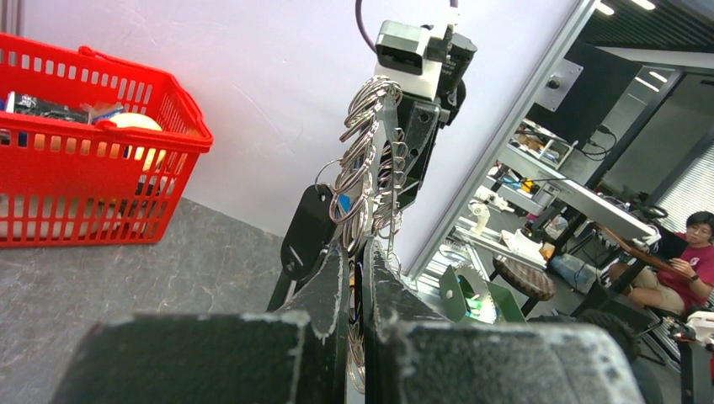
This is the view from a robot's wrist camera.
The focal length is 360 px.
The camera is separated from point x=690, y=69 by 428 cm.
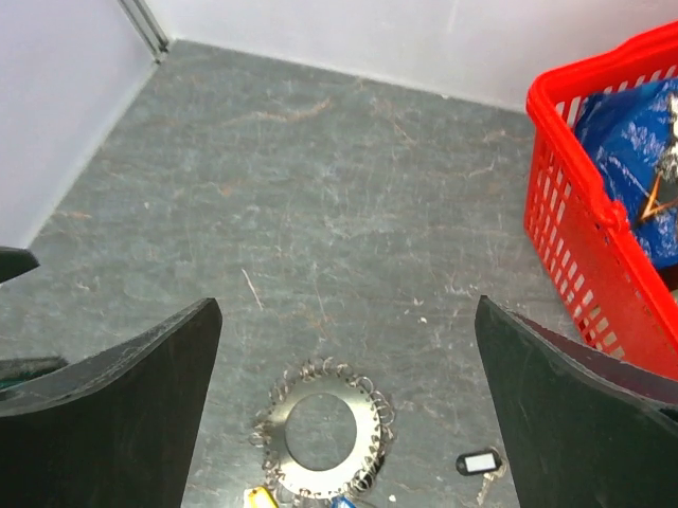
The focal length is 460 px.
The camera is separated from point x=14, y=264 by 28 cm.
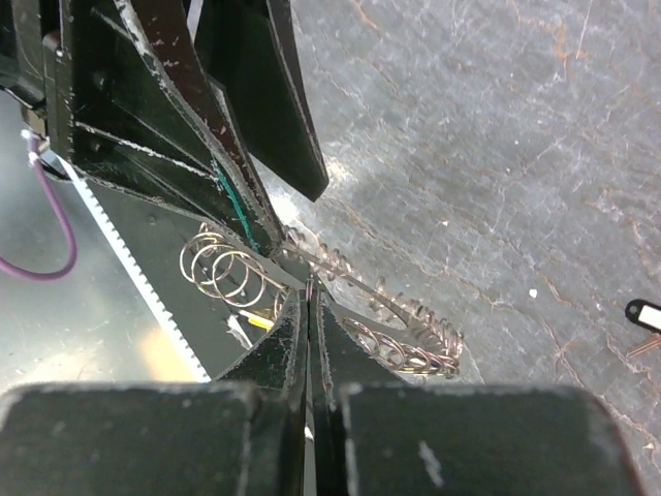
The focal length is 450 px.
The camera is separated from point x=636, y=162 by 40 cm.
